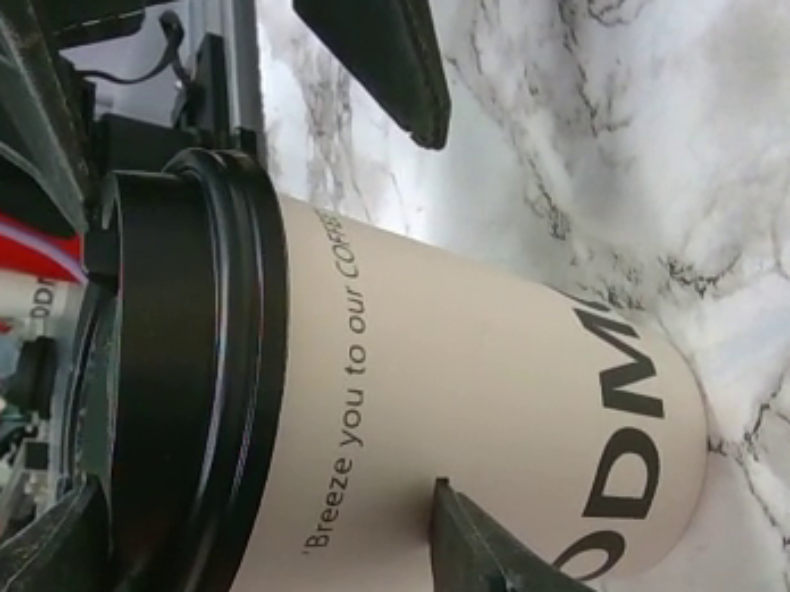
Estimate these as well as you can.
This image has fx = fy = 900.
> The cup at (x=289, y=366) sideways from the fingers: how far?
Right: 3 mm.
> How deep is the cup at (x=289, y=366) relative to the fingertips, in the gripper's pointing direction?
7 mm.
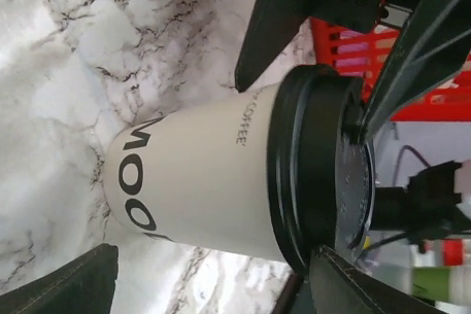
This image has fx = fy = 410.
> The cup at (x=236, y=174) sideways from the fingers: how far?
Right: 9 mm.
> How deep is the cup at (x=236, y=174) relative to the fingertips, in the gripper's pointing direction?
24 mm.
